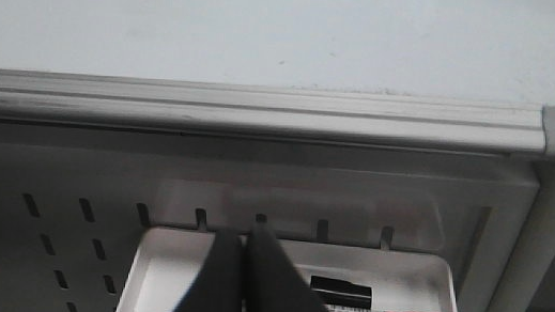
Query: Camera's-eye view: which sideways move, left or right, would risk hitting the black cap near (340, 291)?
Result: right
Query: Where, left or right, would the small white tray near (167, 248) be in a left-right mirrored copy of the picture?
Result: right
